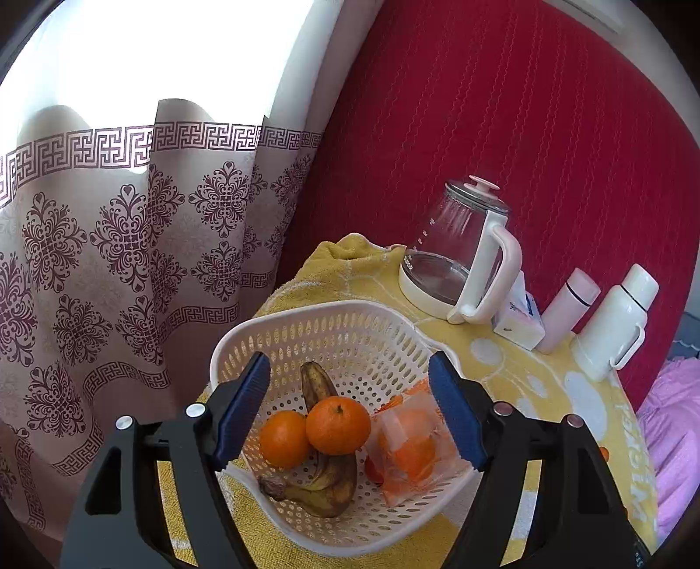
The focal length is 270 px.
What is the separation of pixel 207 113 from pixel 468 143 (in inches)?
27.43

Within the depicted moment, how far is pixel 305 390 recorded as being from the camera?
193 millimetres

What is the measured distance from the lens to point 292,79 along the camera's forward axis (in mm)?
477

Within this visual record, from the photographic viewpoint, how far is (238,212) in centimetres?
48.8

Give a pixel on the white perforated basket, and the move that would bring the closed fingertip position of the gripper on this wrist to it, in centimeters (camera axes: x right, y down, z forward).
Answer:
(332,342), offset (-1.3, 1.4, 10.6)

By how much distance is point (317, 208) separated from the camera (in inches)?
33.77

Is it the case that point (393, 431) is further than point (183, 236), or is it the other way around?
point (183, 236)

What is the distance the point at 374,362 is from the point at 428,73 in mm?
881

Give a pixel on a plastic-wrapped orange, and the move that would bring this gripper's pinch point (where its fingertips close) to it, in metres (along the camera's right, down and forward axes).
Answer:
(409, 451), offset (0.037, 0.064, 0.006)

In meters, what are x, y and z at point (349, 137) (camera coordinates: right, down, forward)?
(0.007, -0.477, 0.764)

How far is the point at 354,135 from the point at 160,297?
714mm

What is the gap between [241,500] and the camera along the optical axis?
0.428 ft

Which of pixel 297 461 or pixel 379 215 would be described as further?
pixel 379 215

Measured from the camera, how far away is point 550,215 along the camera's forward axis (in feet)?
2.094

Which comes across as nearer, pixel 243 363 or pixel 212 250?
pixel 243 363

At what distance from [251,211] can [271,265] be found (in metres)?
0.187

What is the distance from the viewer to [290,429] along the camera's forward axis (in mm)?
158

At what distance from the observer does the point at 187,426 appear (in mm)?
63

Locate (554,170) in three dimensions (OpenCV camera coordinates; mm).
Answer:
(657, -367, 600)
